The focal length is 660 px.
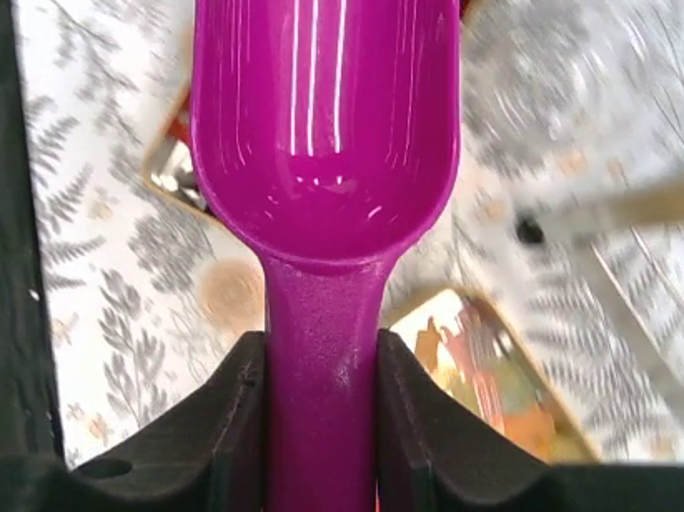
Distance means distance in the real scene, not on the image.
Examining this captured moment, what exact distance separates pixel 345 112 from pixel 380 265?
4.1 cm

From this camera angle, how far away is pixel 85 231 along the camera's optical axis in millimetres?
379

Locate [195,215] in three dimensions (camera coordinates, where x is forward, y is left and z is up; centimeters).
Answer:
(38.4, 8.6, 2.4)

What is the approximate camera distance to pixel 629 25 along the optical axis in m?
0.403

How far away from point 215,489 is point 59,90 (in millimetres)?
366

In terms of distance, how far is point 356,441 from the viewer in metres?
0.123

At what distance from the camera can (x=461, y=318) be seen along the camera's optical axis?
38.2 cm

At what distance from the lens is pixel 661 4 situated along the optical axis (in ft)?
1.327

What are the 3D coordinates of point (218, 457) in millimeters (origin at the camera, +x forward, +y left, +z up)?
(78, 15, -24)

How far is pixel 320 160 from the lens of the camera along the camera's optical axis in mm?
150

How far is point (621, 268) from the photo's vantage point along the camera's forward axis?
39.9 centimetres

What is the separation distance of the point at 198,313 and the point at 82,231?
0.083 metres

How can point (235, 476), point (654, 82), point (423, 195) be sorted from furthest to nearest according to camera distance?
point (654, 82) > point (423, 195) > point (235, 476)

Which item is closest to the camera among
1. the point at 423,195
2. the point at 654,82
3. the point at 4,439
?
the point at 423,195

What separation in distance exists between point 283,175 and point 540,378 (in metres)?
0.269

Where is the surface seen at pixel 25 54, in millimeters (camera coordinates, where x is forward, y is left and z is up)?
(379, 186, 119)

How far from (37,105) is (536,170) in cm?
29.9

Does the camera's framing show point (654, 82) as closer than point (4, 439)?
No

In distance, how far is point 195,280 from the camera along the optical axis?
0.383 m

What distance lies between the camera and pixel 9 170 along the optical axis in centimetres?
37.9

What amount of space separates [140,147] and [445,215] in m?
0.184

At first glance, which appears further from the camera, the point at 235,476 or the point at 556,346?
the point at 556,346

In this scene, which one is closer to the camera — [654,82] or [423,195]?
[423,195]
